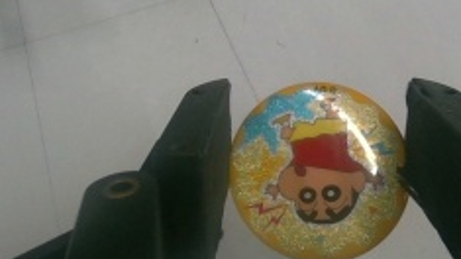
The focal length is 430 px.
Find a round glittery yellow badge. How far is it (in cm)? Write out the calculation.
Pixel: (318, 193)
Opposite edges: (230, 172), (397, 172)
Apparent size = 397 - 230 = 167 px
True size ≈ 3.3 cm
Distance from the camera = focal length * true size / apparent size = 430 * 3.3 / 167 = 8.5 cm
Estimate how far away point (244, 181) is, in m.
0.08
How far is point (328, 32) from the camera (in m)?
0.22
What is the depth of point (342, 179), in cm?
8.3
